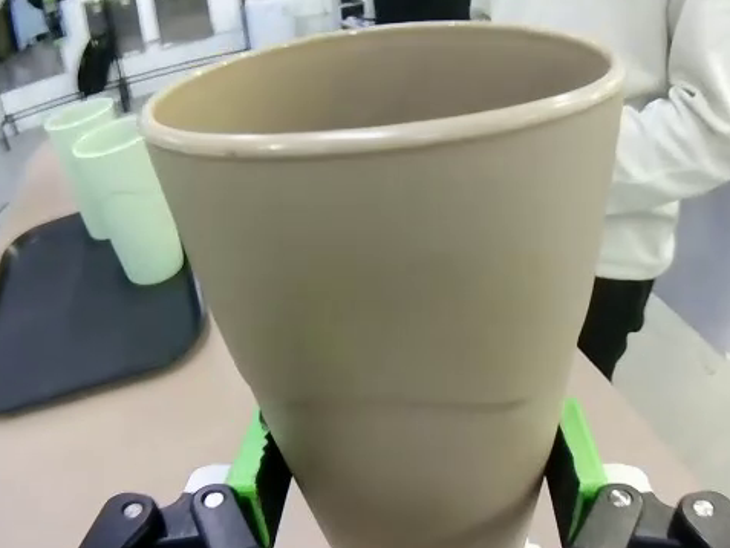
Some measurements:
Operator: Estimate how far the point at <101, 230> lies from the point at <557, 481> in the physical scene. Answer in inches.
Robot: approximately 25.3 inches
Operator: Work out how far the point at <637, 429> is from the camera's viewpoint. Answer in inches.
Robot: approximately 14.4 inches
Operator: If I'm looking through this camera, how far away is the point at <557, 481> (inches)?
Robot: approximately 4.6 inches
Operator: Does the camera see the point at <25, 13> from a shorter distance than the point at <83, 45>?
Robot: yep
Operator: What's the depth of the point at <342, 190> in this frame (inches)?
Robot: approximately 2.5 inches
